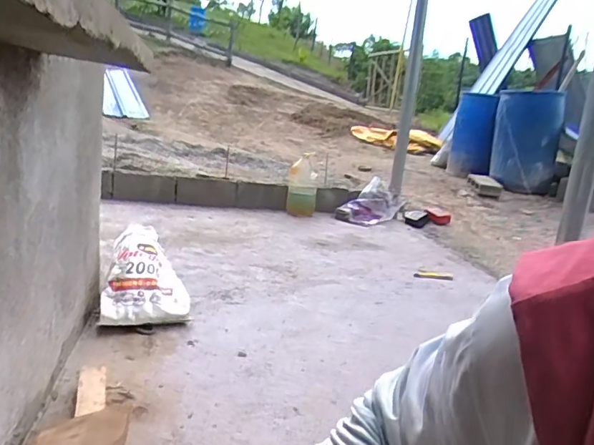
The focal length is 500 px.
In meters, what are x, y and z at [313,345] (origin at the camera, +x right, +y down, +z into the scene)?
(0.049, 0.356, 1.431)

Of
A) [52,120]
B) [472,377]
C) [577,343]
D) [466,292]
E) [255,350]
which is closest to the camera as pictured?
[577,343]

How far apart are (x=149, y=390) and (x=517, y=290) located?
3.587 feet

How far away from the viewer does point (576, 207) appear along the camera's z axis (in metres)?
1.715

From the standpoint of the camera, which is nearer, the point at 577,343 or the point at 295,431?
the point at 577,343

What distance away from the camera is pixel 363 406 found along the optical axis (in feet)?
1.283

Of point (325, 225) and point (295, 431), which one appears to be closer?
point (295, 431)

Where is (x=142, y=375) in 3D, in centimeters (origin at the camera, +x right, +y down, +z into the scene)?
(-37.7, 37.5, 121.4)

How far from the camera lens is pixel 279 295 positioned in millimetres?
1792

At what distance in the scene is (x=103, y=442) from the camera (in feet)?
2.841

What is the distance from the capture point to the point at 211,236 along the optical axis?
241.9 cm

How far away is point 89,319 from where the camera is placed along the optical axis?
1.438 meters

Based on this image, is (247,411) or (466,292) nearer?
(247,411)

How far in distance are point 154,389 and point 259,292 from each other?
2.196ft

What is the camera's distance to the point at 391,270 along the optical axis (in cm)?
216.2

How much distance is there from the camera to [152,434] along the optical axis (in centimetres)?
101.5

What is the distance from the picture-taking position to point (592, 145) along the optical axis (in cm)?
167.5

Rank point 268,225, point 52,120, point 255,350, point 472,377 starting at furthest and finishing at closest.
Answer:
point 268,225 > point 255,350 > point 52,120 > point 472,377

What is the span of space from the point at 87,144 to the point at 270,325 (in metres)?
0.750

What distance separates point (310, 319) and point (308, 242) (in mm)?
912

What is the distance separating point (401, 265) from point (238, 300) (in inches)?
34.65

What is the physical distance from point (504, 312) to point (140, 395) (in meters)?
1.053

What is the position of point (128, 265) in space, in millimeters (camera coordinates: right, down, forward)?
(-501, 129, 1474)
